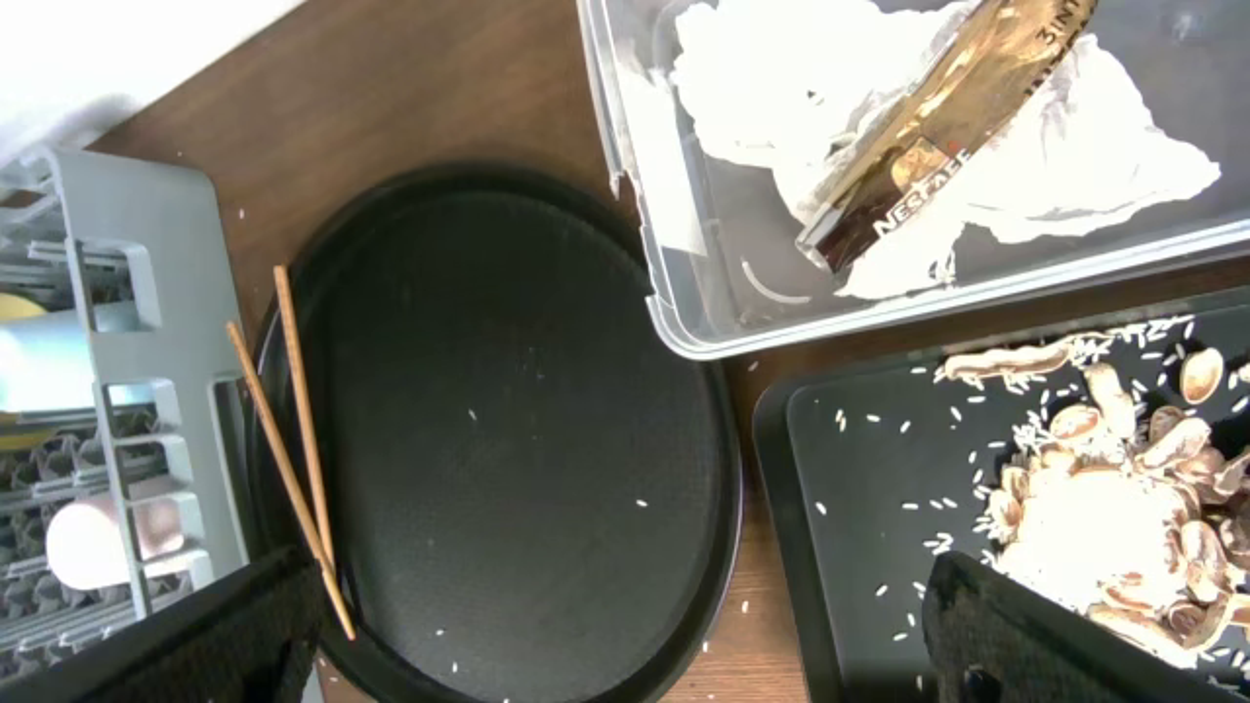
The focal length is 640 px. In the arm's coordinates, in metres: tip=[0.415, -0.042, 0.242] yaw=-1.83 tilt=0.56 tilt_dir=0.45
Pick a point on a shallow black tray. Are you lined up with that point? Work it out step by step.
Shallow black tray: pixel (866, 469)
Spot straight below the gripper: (805, 415)
Error right in the image ≈ 0.029 m
Error up in the image ≈ -0.024 m
Image right, in the arm's axes = (cos(yaw), sin(yaw)) = (cos(-1.83), sin(-1.83)) = (-0.256, -0.967)
Image up, in the arm's axes = (-sin(yaw), cos(yaw)) = (0.967, -0.256)
Move = error right × image right + error up × image up = 0.029 × (-0.256, -0.967) + (-0.024) × (0.967, -0.256) = (-0.031, -0.022) m
New position = tip + move = (0.415, -0.042) + (-0.031, -0.022) = (0.384, -0.064) m
Length of the move = √((-0.031)² + (-0.022)²) = 0.038 m
Lined up (within 0.02 m)? 0.038 ≥ 0.02, so no
